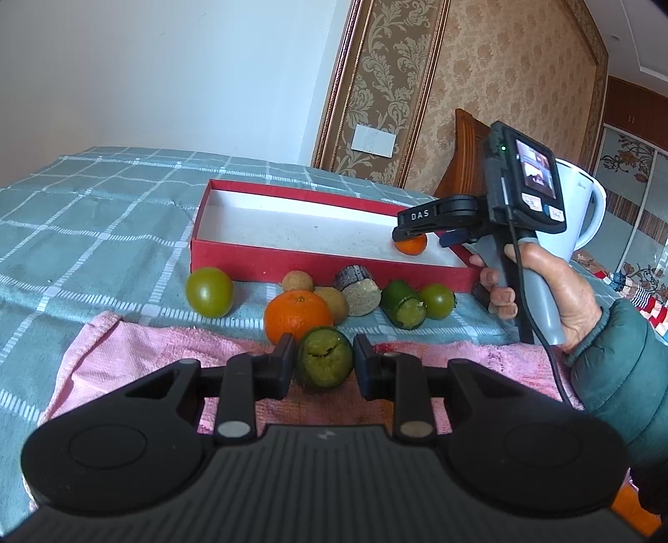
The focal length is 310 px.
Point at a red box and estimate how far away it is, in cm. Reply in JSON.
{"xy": [234, 255], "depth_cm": 23.8}
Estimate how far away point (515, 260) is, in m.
0.210
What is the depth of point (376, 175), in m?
1.097
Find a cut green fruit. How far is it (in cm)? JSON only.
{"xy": [327, 362], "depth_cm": 13.3}
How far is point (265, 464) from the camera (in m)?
0.049
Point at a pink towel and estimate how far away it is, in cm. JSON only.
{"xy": [125, 355], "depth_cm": 13.6}
